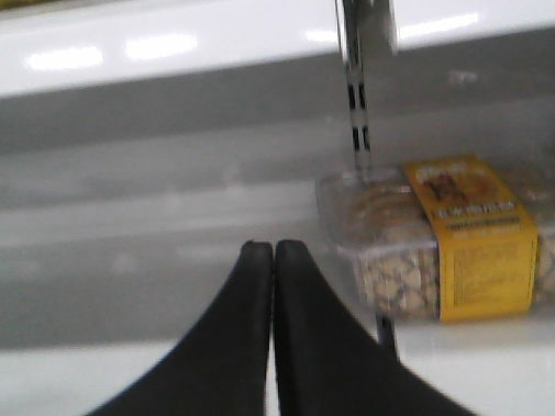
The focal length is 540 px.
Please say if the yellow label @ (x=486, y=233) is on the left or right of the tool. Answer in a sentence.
The answer is right.

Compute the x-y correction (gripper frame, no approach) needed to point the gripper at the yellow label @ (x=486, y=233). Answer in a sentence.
It's 0.162 m to the right and 0.137 m down.

